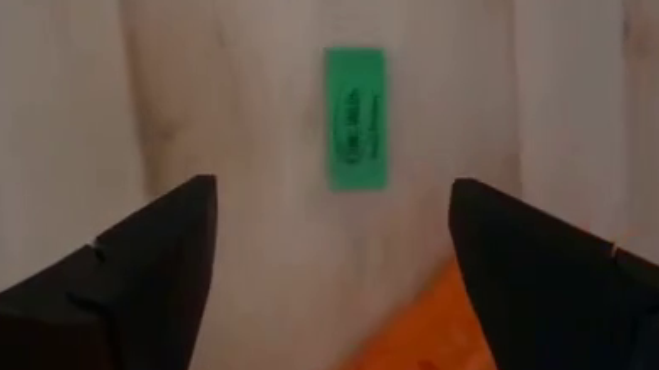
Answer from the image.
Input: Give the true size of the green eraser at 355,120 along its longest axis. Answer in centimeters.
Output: 5.1
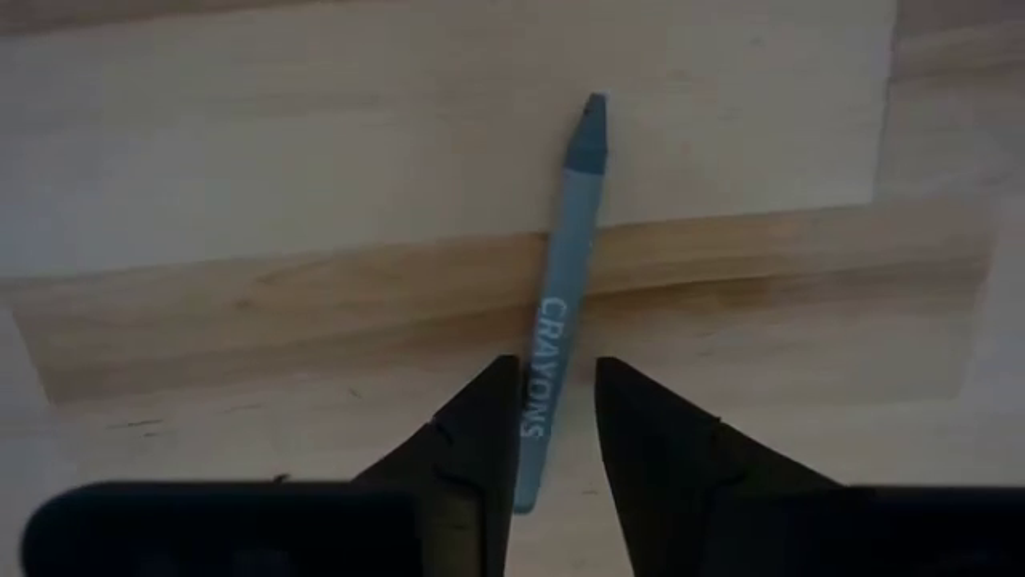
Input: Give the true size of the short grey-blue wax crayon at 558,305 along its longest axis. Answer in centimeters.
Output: 9.5
